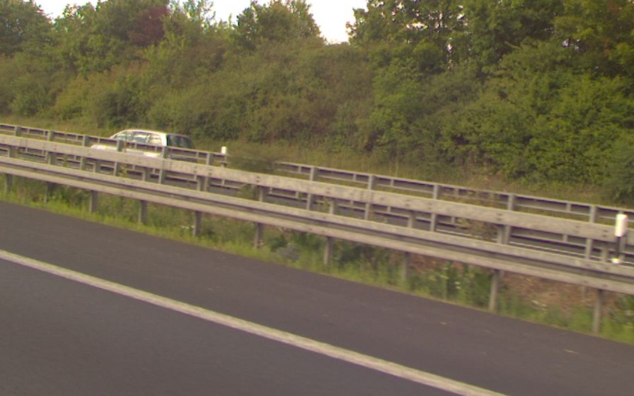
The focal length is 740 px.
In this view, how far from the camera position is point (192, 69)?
5091 cm

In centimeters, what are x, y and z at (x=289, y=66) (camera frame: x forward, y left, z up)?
(4471, 163, 764)

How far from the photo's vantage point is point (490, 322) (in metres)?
8.12

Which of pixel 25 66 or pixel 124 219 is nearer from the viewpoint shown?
pixel 124 219

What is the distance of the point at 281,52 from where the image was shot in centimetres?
4586

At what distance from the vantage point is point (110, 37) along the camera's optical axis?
5671 cm

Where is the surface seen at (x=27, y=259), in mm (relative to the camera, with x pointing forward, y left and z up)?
(8430, 3201, -651)

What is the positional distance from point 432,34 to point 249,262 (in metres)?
32.0

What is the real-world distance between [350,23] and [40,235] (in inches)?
1329

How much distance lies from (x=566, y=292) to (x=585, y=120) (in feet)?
70.1

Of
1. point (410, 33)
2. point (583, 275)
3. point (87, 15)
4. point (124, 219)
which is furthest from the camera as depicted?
point (87, 15)

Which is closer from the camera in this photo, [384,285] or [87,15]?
[384,285]

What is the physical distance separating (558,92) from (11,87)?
43235mm

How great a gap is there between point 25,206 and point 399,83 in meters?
24.4

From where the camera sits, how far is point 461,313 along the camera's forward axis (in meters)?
8.35

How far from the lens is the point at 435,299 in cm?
943

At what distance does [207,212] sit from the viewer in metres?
12.0

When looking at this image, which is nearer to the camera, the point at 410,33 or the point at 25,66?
the point at 410,33

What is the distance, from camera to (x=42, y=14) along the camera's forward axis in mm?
70074

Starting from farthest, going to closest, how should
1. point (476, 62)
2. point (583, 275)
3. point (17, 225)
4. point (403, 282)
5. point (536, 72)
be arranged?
point (476, 62)
point (536, 72)
point (17, 225)
point (403, 282)
point (583, 275)

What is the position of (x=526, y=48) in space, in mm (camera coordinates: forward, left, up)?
(32733, -9482, 6529)

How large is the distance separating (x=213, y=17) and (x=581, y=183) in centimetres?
3334

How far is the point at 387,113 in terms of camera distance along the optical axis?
117ft
